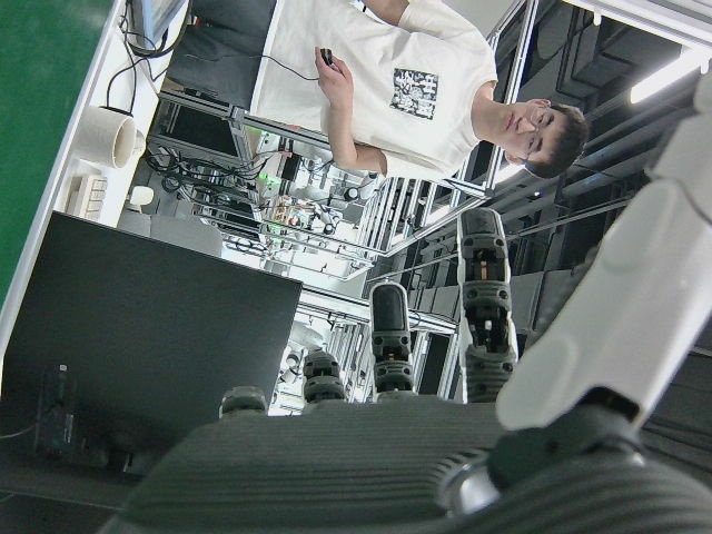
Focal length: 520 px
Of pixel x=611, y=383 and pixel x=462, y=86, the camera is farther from pixel x=462, y=86.
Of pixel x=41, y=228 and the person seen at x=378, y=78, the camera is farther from the person seen at x=378, y=78.
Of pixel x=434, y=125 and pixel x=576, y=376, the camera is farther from pixel x=434, y=125.
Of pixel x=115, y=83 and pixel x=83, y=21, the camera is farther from pixel x=115, y=83.
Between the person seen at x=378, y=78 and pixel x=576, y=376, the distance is 145.1 cm.
